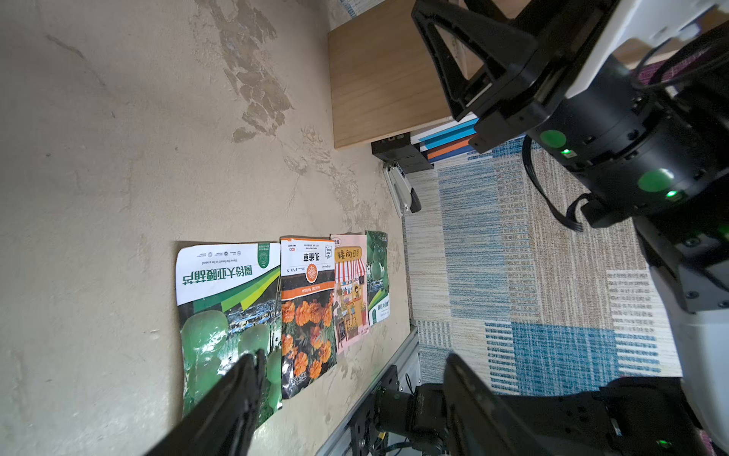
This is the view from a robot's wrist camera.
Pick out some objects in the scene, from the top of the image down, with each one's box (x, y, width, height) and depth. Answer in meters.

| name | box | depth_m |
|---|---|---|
| black box | [371, 133, 62, 41] | 0.563 |
| patchwork rug | [404, 139, 277, 256] | 0.618 |
| green seed packet | [366, 231, 24, 95] | 0.534 |
| green seed packet | [176, 243, 106, 183] | 0.241 |

